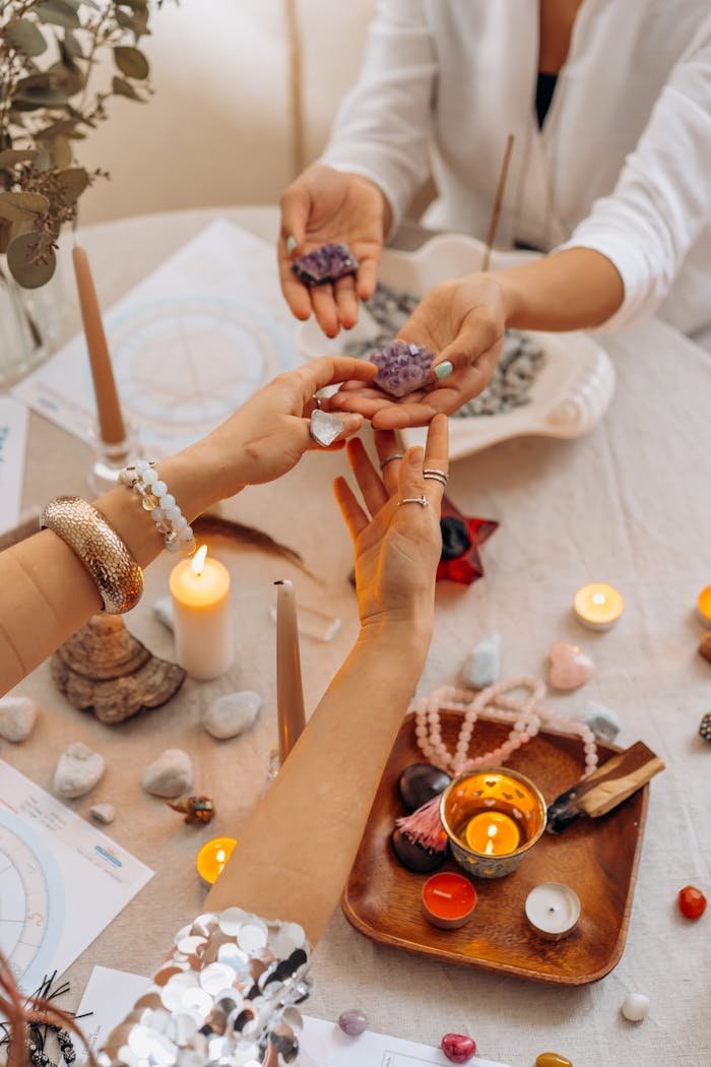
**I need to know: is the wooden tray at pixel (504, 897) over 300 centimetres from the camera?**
no

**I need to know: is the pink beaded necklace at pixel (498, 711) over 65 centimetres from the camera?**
yes

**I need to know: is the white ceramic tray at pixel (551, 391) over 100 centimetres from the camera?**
yes

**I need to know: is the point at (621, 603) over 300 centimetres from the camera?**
no

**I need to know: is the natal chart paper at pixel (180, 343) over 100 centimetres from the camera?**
yes

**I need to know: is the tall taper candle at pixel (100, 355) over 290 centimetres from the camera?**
no

